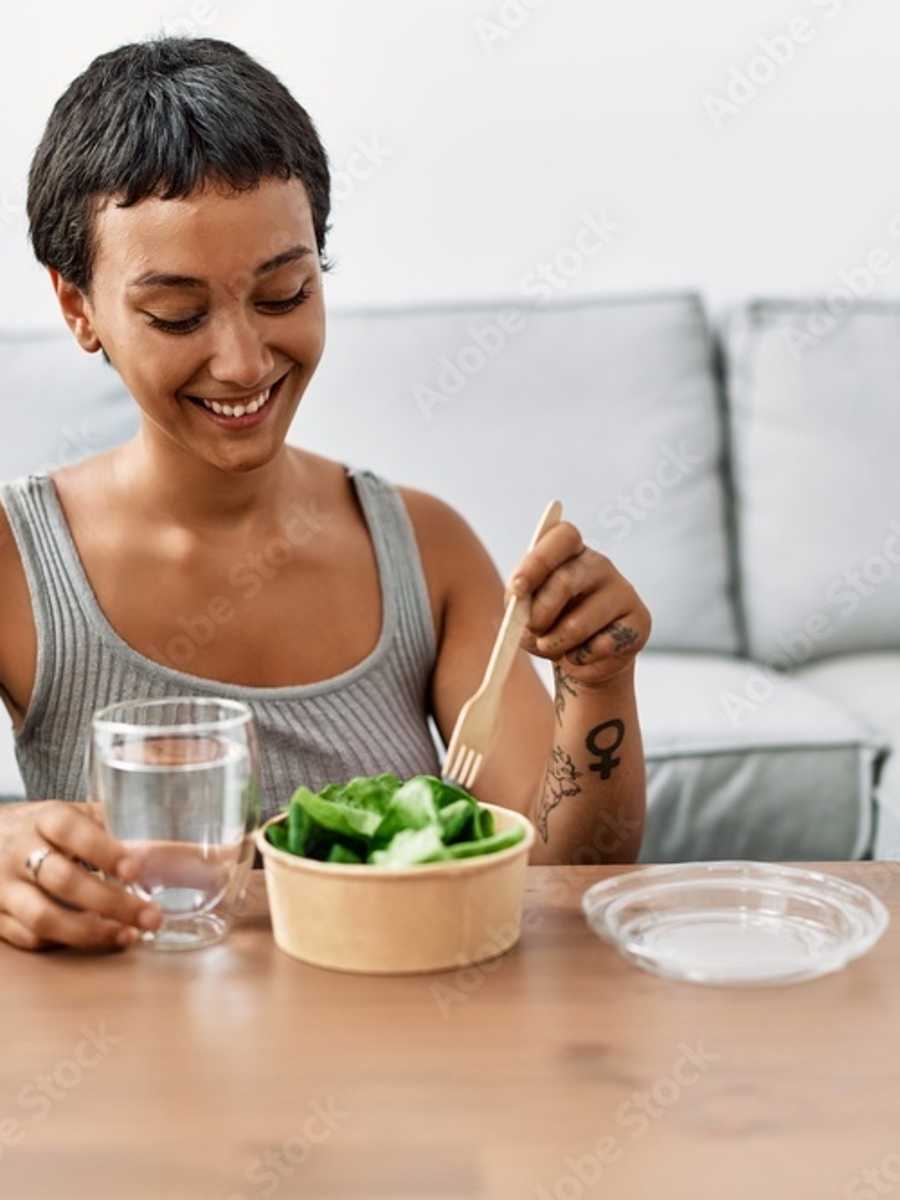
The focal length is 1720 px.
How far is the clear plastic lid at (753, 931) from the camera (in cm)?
94.4
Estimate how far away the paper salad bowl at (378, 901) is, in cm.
86.7
